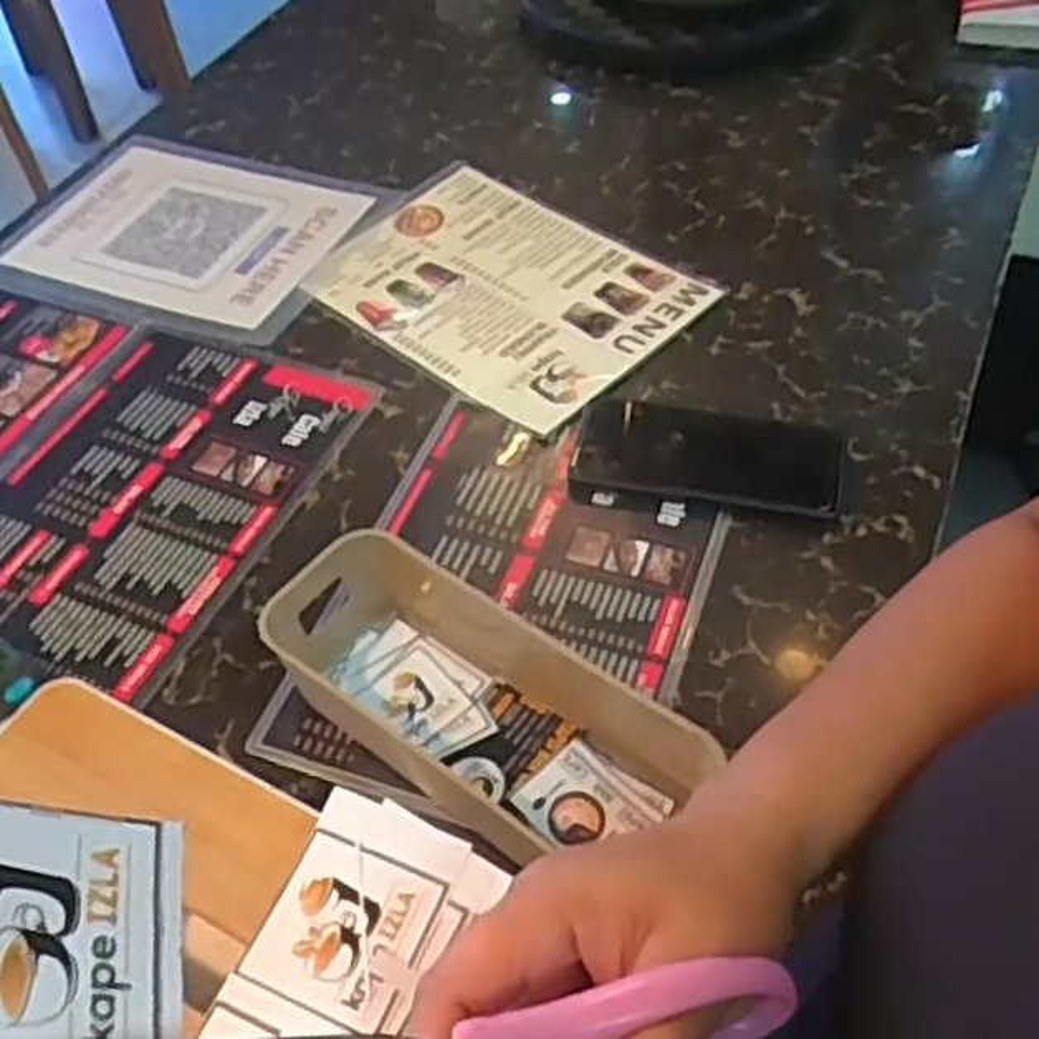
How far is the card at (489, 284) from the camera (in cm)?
81.7
